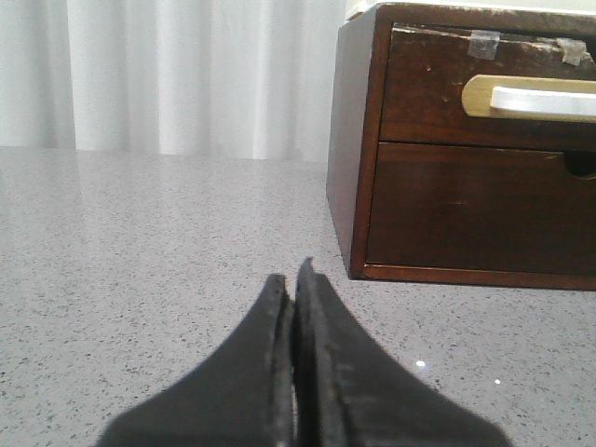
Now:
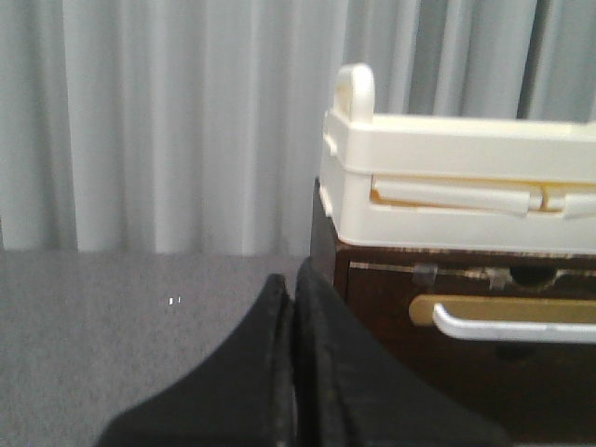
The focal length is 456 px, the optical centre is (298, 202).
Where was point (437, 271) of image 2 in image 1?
[499, 39]
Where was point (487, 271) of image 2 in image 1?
[560, 42]
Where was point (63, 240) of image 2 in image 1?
[60, 139]
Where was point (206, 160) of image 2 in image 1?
[215, 47]
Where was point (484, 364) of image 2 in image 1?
[549, 172]
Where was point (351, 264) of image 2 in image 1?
[394, 28]
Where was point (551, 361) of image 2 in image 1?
out of view
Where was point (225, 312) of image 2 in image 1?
[235, 193]
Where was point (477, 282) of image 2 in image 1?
[547, 56]
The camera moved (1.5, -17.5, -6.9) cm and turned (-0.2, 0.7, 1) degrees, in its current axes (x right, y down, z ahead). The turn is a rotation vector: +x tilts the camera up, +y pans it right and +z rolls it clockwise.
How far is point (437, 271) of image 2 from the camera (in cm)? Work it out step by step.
Same point in image 1: (499, 39)
Lens distortion: small
With the camera's turn undone = (499, 39) rotated by (0.2, -0.7, -1) degrees = (490, 35)
Disparity in y = 35 - 271 = -236 px
Pixels from centre = 35 - 202 = -167 px
Depth = (focal length · move down - pixels from centre · move ahead) / disparity = (456 · (-17.5) - (-167) · (-6.9)) / (-236) = (-7980 - 1152.3) / (-236) = -9132.3 / (-236) = 38.7 cm
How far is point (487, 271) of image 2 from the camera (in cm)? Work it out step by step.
Same point in image 1: (560, 42)
Lens distortion: small
With the camera's turn undone = (560, 42) rotated by (0.2, -0.7, -1) degrees = (550, 37)
Disparity in y = 37 - 271 = -234 px
Pixels from centre = 37 - 202 = -165 px
Depth = (focal length · move down - pixels from centre · move ahead) / disparity = (456 · (-17.5) - (-165) · (-6.9)) / (-234) = (-7980 - 1138.5) / (-234) = -9118.5 / (-234) = 39.0 cm
